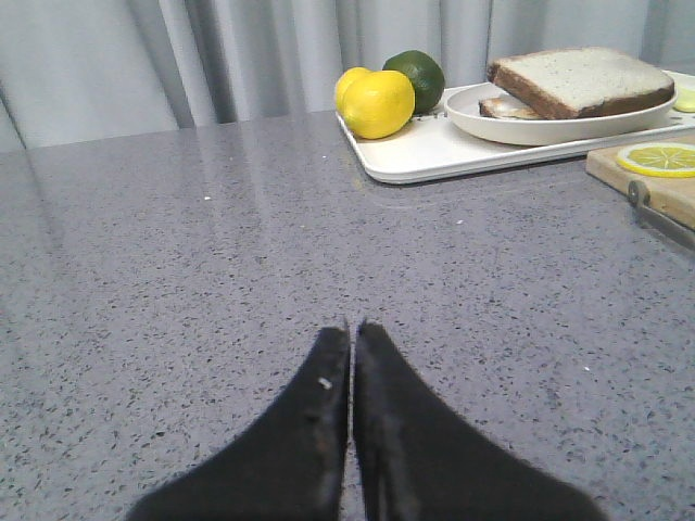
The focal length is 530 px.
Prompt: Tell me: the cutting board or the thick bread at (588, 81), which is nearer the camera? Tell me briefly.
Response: That's the cutting board.

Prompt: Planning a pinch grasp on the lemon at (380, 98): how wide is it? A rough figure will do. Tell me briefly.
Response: Just about 71 millimeters.

